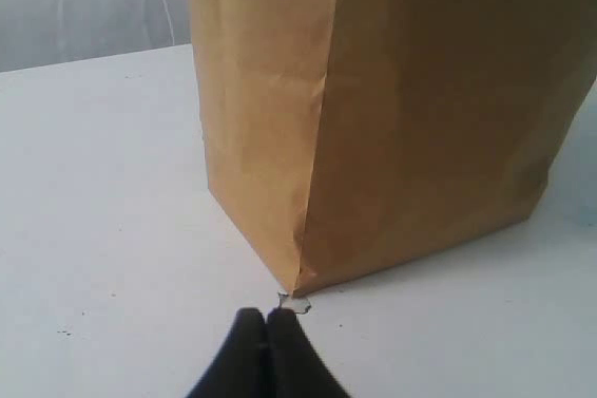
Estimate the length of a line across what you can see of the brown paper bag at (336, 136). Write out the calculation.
Physical size ≈ 22.8 cm
Opposite edges: (205, 136), (563, 136)
Apparent size = 563 − 205 = 358 px
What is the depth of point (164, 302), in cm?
32.1
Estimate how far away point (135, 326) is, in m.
0.31
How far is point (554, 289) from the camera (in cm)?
31.3
